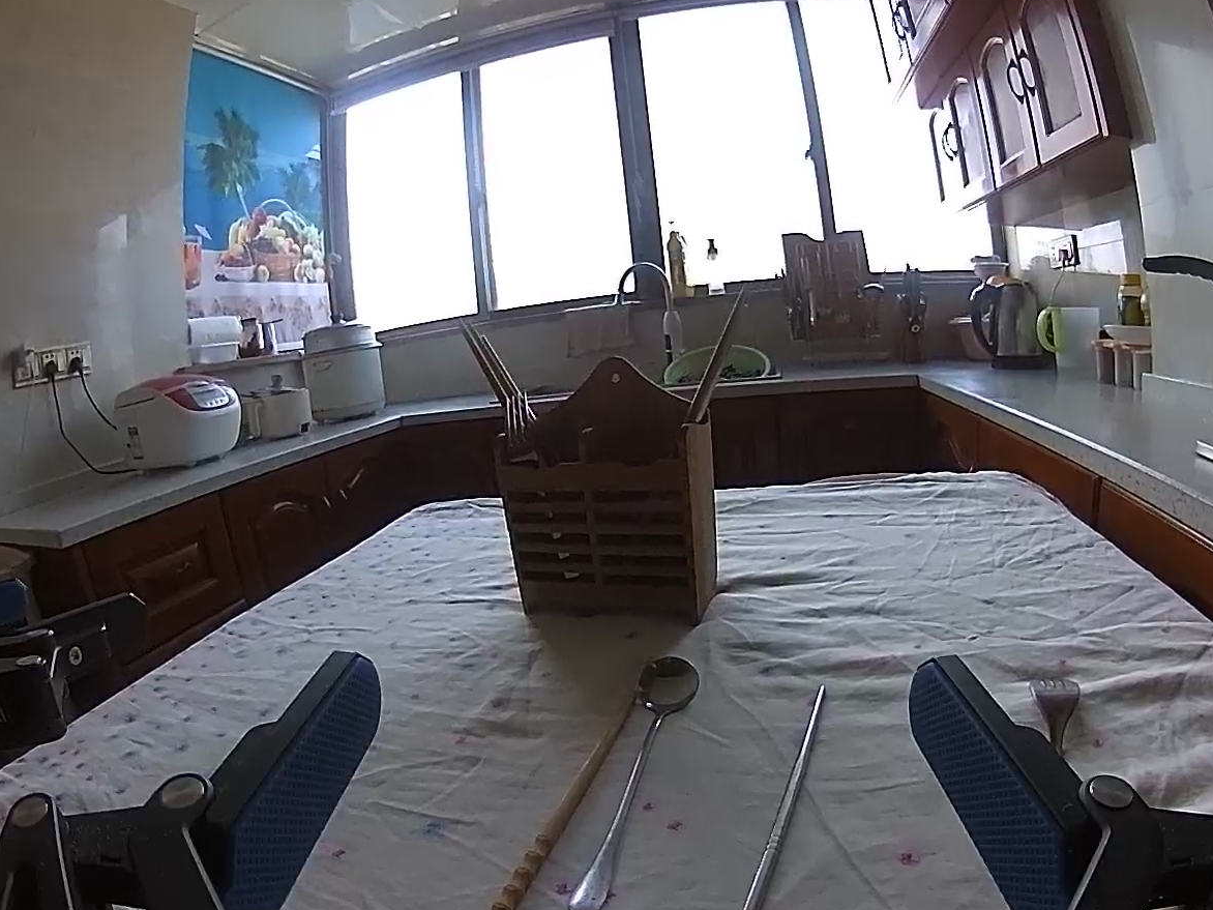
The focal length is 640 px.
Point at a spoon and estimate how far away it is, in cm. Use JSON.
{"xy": [670, 683], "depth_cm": 33.9}
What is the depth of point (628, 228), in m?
2.241
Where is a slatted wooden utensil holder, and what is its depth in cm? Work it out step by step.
Pixel: (613, 520)
Edges: (605, 360), (605, 610)
Size in the image = 610 - 360 = 250 px
True size ≈ 18.9 cm
Distance from the camera = focal length · true size / size in the image = 640 · 18.9 / 250 = 48.4 cm
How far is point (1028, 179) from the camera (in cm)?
115.3
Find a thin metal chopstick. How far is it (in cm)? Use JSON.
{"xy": [796, 776], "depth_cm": 26.1}
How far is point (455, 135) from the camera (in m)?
2.283
